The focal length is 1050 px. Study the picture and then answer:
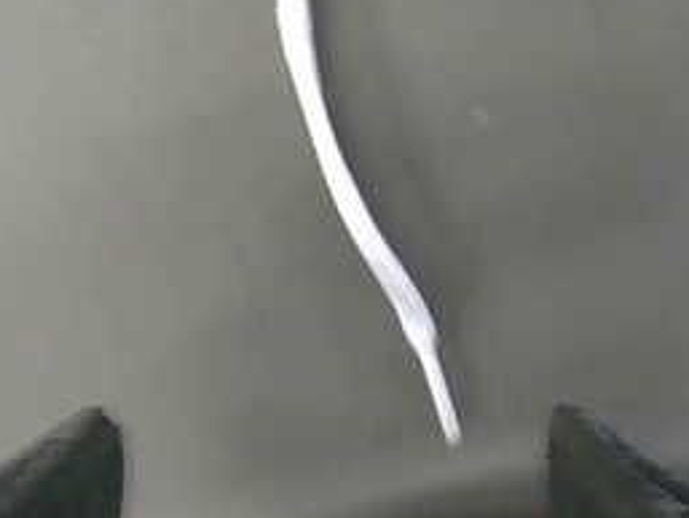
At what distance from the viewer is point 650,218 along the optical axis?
161 mm

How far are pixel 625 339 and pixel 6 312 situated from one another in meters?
0.10

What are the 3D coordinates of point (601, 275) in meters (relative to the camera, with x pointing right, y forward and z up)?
(0.040, 0.165, -0.003)

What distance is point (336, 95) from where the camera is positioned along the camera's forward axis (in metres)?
0.16

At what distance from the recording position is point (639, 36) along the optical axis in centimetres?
15.1

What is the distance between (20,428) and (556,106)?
0.10 meters

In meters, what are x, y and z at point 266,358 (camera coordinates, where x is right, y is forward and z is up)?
(-0.013, 0.173, -0.016)

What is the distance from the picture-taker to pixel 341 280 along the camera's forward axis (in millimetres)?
168

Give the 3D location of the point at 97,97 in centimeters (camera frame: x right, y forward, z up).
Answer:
(-3.7, 15.9, 2.4)

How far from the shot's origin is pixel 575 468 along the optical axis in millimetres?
136

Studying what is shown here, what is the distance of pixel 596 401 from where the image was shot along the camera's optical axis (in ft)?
0.57

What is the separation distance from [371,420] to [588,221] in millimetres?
49

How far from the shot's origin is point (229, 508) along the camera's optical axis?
0.18 meters

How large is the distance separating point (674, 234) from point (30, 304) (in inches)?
4.07

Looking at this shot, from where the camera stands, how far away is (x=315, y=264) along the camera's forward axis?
167 mm

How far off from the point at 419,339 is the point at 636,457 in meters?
0.05

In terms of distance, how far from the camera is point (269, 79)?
0.16 meters

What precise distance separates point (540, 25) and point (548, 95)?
0.01m
